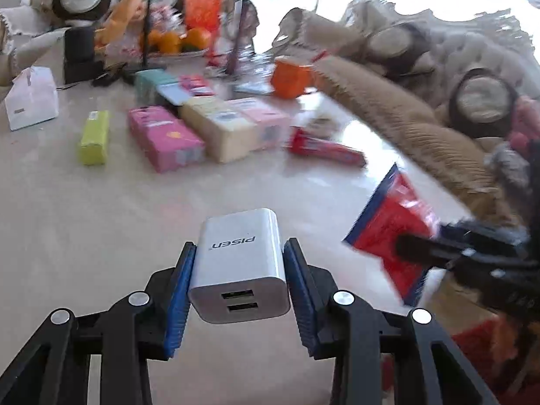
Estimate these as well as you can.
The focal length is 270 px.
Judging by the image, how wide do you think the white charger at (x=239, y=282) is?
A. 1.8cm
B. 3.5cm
B. 3.5cm
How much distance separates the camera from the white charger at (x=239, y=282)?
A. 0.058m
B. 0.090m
B. 0.090m
